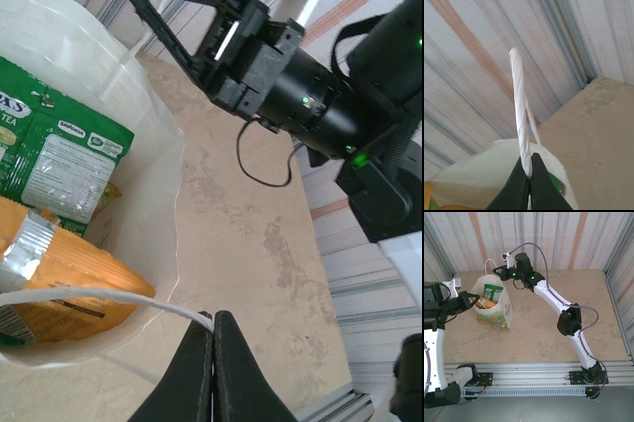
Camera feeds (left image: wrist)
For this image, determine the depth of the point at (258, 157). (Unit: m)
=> Seen from the camera, the point at (258, 157) lies at a depth of 0.839 m.
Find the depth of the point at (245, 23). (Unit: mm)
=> The depth of the point at (245, 23) is 199 mm.
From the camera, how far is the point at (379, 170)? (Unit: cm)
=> The camera is separated from the point at (379, 170) by 25.3 cm.
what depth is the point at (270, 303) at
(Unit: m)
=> The camera is separated from the point at (270, 303) by 0.686 m.
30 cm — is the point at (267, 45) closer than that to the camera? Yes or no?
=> yes
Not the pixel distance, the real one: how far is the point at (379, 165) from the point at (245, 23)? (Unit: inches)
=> The point at (379, 165) and the point at (245, 23) are 5.5 in apart.
